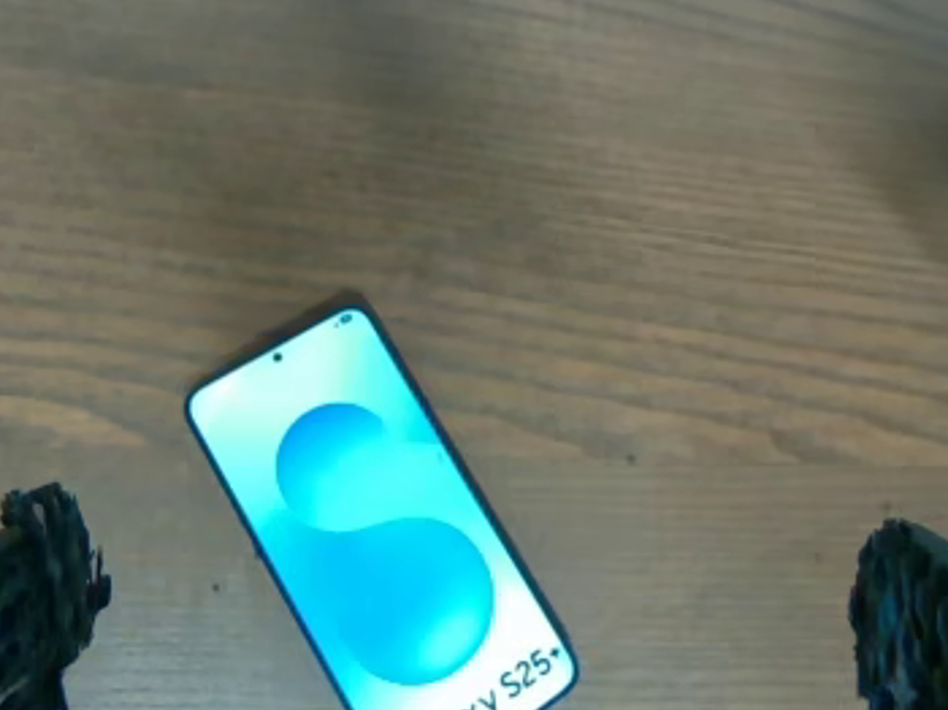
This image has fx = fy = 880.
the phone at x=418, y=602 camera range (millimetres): 305
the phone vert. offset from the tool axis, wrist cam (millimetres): down: 169
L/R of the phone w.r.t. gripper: left
